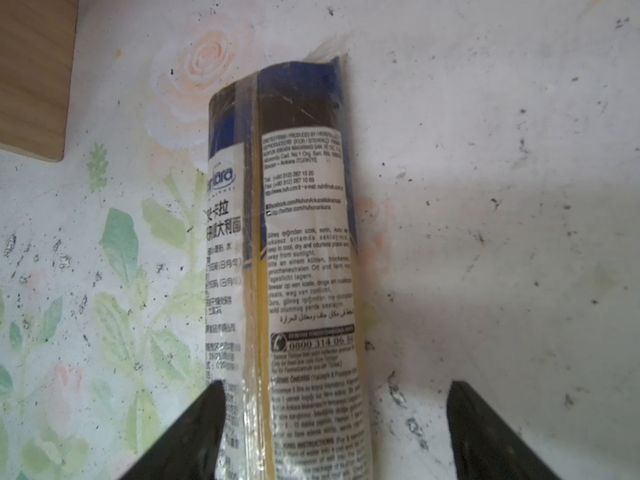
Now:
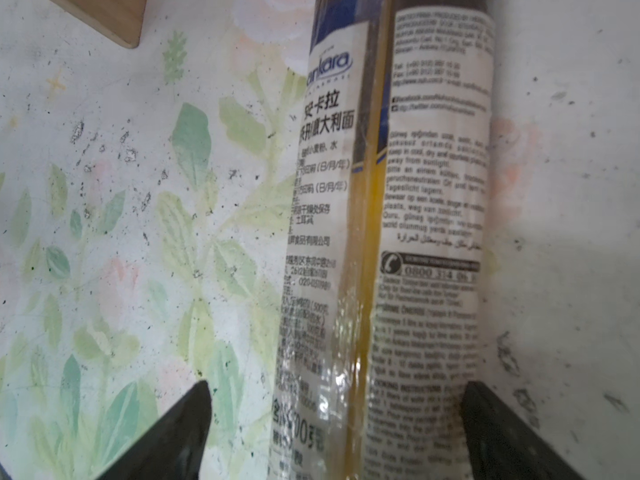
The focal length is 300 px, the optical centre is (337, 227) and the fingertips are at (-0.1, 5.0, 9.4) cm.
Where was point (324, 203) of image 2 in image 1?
[227, 296]
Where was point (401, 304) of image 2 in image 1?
[289, 375]
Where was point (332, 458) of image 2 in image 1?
out of view
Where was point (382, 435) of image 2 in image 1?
out of view
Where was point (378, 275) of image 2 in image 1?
[270, 354]
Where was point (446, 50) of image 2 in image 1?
[301, 162]
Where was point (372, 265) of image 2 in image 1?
[265, 346]
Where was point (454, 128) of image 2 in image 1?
[315, 222]
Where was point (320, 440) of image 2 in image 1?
out of view
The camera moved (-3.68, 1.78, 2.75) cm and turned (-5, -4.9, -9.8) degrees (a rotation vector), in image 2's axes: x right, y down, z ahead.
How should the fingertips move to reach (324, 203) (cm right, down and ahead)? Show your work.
In image 1: (227, 296)
Lens distortion: small
Without the rotation = (227, 296) rotated by (5, 4.9, 9.8) degrees = (249, 251)
Parallax in x = 249 − 324 = -75 px
Pixels from centre = 249 − 337 = -88 px
Depth = (focal length × move right − pixels from centre × move ahead) ÷ parallax = (300 × (-3.68) − (-88) × 2.75) ÷ (-75) = (-1104 − (-242)) ÷ (-75) = -862 ÷ (-75) = 11.5 cm
Right of the camera = (x − centre x) × depth ÷ focal length = (324 − 337) × 11.5 ÷ 300 = -0.5 cm
Down from the camera = (y − centre y) × depth ÷ focal length = (203 − 227) × 11.5 ÷ 300 = -0.9 cm
Offset = (right, down, depth) − fingertips = (-0.5, -0.9, 11.5) − (-0.1, 5.0, 9.4) = (-0.4, -5.9, 2.1) cm
Would the fingertips close on that exact spot? no
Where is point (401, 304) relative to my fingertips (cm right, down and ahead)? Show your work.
In image 1: (289, 375)
Lens distortion: small
Without the rotation = (289, 375) rotated by (5, 4.9, 9.8) degrees = (295, 335)
Parallax in x = 295 − 401 = -106 px
Pixels from centre = 295 − 337 = -42 px
Depth = (focal length × move right − pixels from centre × move ahead) ÷ parallax = (300 × (-3.68) − (-42) × 2.75) ÷ (-106) = (-1104 − (-115.5)) ÷ (-106) = -988.5 ÷ (-106) = 9.3 cm
Right of the camera ≈ 2.0 cm
Down from the camera ≈ 2.2 cm
Offset = (right, down, depth) − fingertips = (2.0, 2.2, 9.3) − (-0.1, 5.0, 9.4) = (2.1, -2.8, -0.1) cm
Would the fingertips close on that exact spot? no
